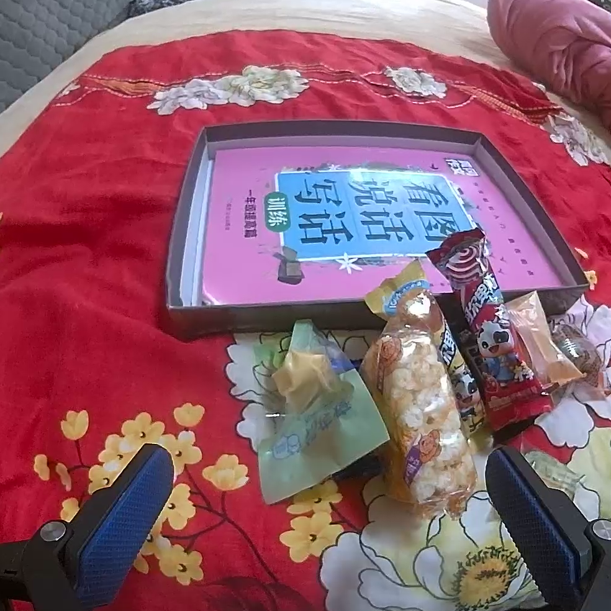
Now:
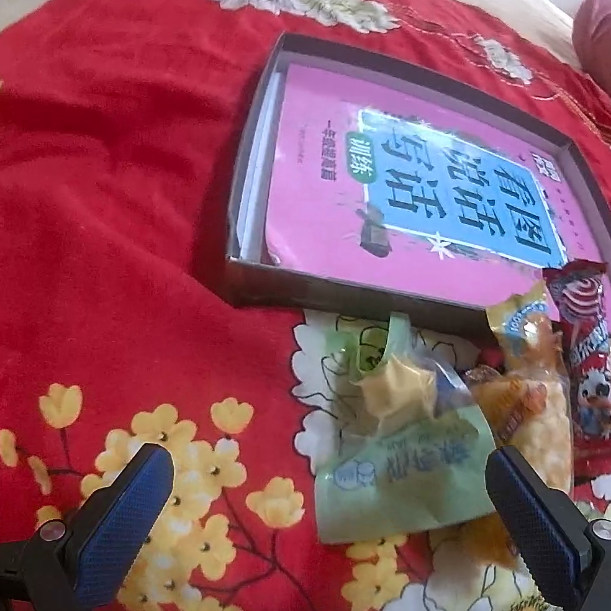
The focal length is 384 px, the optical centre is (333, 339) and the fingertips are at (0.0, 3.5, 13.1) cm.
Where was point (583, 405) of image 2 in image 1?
[487, 356]
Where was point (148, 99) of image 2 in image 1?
[110, 208]
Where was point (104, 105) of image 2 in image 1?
[80, 219]
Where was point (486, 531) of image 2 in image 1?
[393, 474]
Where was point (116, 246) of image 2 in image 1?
[99, 315]
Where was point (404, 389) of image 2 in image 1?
[299, 370]
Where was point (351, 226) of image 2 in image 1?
[270, 267]
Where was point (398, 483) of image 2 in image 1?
[312, 444]
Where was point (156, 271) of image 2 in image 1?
[125, 326]
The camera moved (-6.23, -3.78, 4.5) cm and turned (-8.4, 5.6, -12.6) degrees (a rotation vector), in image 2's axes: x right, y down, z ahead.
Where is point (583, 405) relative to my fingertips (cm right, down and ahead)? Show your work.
In image 1: (487, 356)
Lens distortion: too large to triangulate
Depth by eye ≈ 16.3 cm
Right of the camera ≈ 12.7 cm
Down from the camera ≈ 3.4 cm
From the fingertips = (right, down, depth) - fingertips = (12.7, 3.4, 16.3) - (0.0, 3.5, 13.1) = (12.7, -0.1, 3.2) cm
Between the fingers? no
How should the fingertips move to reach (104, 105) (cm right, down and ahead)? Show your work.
In image 1: (80, 219)
Lens distortion: too large to triangulate
Depth by eye ≈ 17.3 cm
Right of the camera ≈ -14.1 cm
Down from the camera ≈ -14.4 cm
From the fingertips = (right, down, depth) - fingertips = (-14.1, -14.4, 17.3) - (0.0, 3.5, 13.1) = (-14.1, -17.9, 4.2) cm
Between the fingers? no
